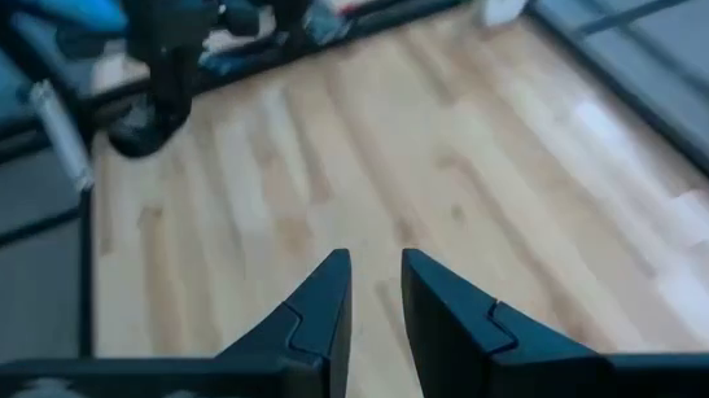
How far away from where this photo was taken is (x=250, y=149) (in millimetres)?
607

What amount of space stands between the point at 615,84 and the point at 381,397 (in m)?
0.511

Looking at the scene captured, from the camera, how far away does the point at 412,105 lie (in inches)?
24.24

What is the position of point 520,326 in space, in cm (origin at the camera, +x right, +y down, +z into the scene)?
(2.7, 2.1, 6.9)

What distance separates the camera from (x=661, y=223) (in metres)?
0.473

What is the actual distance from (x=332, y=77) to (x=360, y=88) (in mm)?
56

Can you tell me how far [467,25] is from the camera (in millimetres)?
702

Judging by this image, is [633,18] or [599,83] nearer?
[599,83]

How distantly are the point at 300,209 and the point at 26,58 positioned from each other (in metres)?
0.419

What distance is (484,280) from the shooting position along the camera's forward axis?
46.2 cm

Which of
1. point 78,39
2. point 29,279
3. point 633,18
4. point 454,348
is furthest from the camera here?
point 633,18

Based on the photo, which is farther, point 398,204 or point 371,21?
point 371,21

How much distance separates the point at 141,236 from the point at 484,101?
19.74 inches

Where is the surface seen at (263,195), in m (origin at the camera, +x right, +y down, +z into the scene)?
(-0.120, -0.005, 0.558)

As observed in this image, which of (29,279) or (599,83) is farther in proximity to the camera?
(29,279)

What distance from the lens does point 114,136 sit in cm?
45.4

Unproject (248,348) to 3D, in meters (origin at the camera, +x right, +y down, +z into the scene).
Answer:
(-0.016, 0.022, 0.061)

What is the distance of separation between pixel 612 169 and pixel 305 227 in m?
0.383

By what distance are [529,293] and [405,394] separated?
0.167 metres

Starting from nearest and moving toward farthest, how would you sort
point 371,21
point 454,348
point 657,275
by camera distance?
point 454,348 → point 657,275 → point 371,21

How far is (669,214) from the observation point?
0.478 metres

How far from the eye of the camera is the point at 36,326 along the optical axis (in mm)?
1356

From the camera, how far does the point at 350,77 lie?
66.6 centimetres
